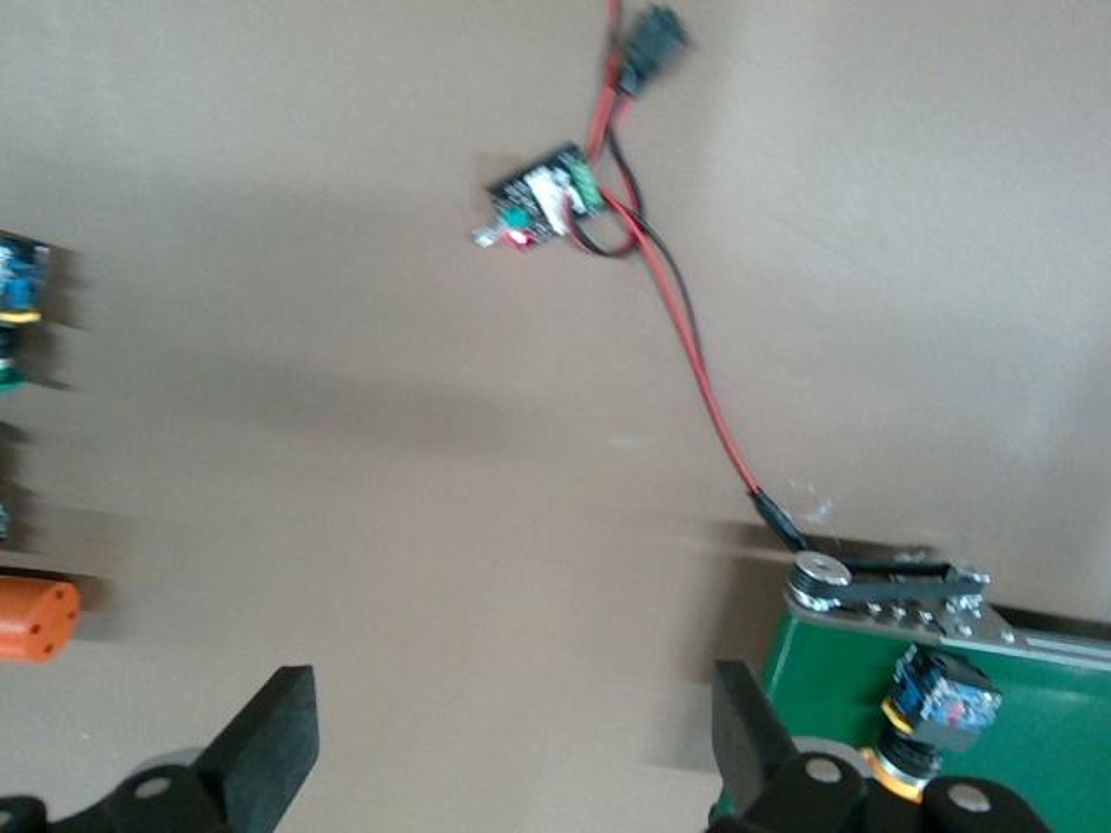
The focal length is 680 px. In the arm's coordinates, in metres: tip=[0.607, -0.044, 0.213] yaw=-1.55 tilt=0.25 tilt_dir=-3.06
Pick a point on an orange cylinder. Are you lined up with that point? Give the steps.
Orange cylinder: pixel (40, 608)
Going straight down, the gripper lands at: (535, 404)
Error right in the image ~ -0.279 m
Error up in the image ~ -0.102 m
Image right, in the arm's axes = (cos(yaw), sin(yaw)) = (cos(-1.55), sin(-1.55)) = (0.021, -1.000)
Image up, in the arm's axes = (-sin(yaw), cos(yaw)) = (1.000, 0.021)
Move = error right * image right + error up * image up = -0.279 * (0.021, -1.000) + (-0.102) * (1.000, 0.021) = (-0.108, 0.277) m
Target = tip + move = (0.607, -0.044) + (-0.108, 0.277) = (0.499, 0.233) m
Distance to move = sqrt((-0.108)**2 + 0.277**2) = 0.297 m
Lined up (within 0.02 m)? 0.297 >= 0.02, so no
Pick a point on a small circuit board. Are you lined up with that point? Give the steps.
Small circuit board: pixel (533, 200)
Going straight down, the gripper lands at: (535, 404)
Error right in the image ~ 0.002 m
Error up in the image ~ 0.108 m
Image right, in the arm's axes = (cos(yaw), sin(yaw)) = (cos(-1.55), sin(-1.55)) = (0.021, -1.000)
Image up, in the arm's axes = (-sin(yaw), cos(yaw)) = (1.000, 0.021)
Move = error right * image right + error up * image up = 0.002 * (0.021, -1.000) + 0.108 * (1.000, 0.021) = (0.108, 0.000) m
Target = tip + move = (0.607, -0.044) + (0.108, 0.000) = (0.715, -0.044) m
Distance to move = sqrt(0.108**2 + 0.000**2) = 0.108 m
Lined up (within 0.02 m)? 0.108 >= 0.02, so no
